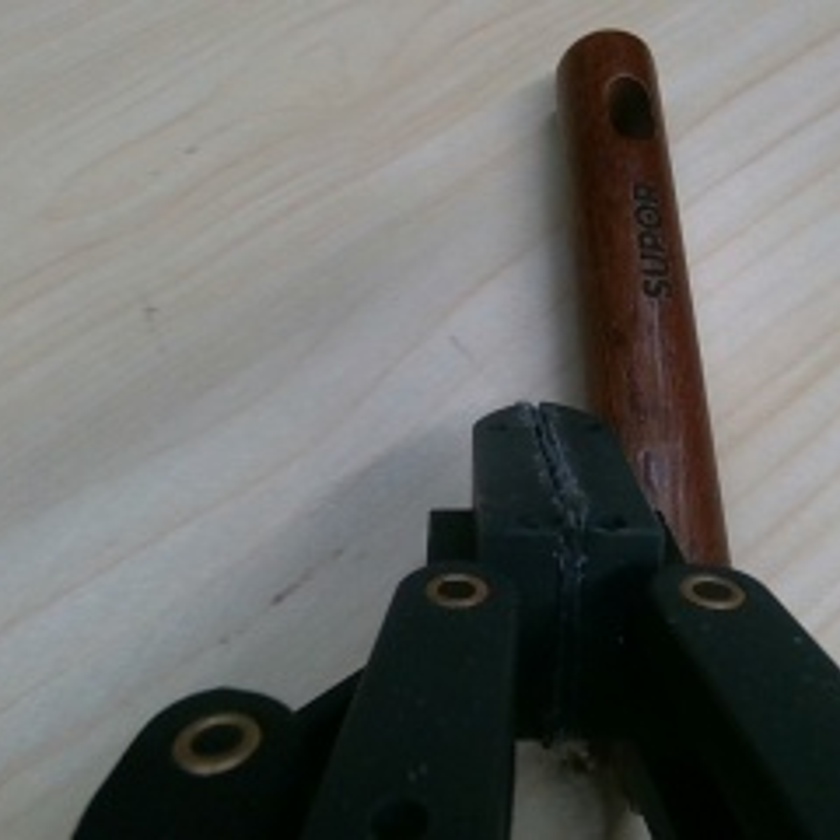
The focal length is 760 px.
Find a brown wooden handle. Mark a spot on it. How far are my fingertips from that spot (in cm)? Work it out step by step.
Where the fingertips would meet: at (534, 471), depth ~ 11.4 cm
Brown wooden handle: at (645, 386), depth ~ 9.7 cm
Ahead = object depth - fingertip depth = 9.7 - 11.4 = -1.7 cm
Right of the fingertips ~ 1.3 cm
Down from the fingertips ~ -1.2 cm
Total distance = sqrt(ahead**2 + right**2 + down**2) = sqrt((-1.7)**2 + 1.3**2 + (-1.2)**2) = 2.5 cm
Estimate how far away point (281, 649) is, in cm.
10.8
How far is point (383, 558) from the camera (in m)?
0.11
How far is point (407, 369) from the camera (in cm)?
12.4
